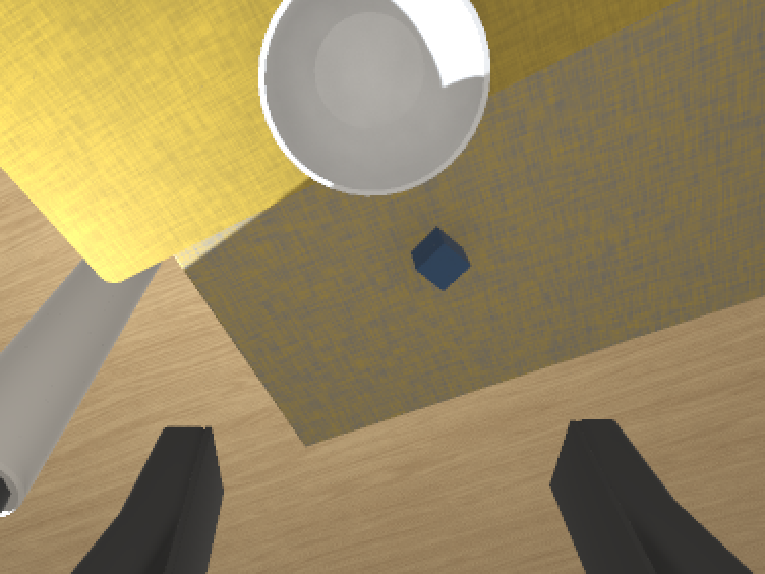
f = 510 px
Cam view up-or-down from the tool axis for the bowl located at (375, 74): up
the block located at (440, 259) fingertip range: 23.1 centimeters
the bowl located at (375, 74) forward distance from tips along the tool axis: 23.2 centimeters
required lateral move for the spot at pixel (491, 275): right
